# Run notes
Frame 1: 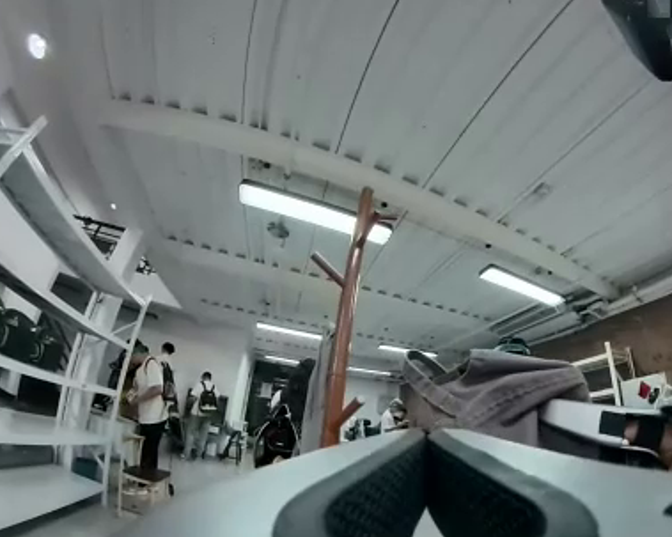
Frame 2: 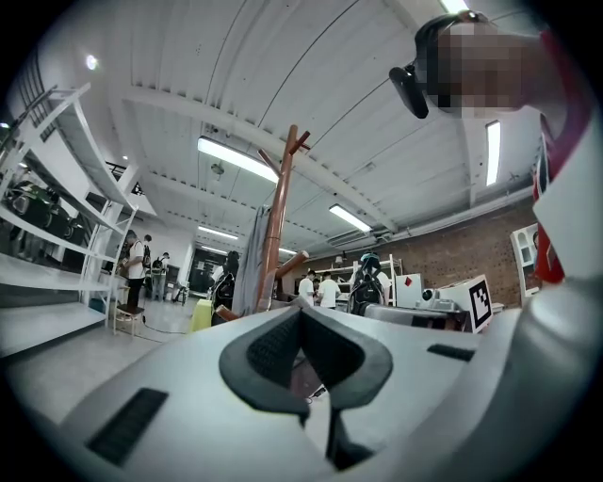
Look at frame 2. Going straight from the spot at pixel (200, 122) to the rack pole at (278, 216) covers 7.3ft.
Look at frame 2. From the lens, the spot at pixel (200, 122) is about 4.4ft away.
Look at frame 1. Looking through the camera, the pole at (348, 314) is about 1.8ft away.
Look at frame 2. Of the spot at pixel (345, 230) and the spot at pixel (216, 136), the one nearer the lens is the spot at pixel (216, 136).
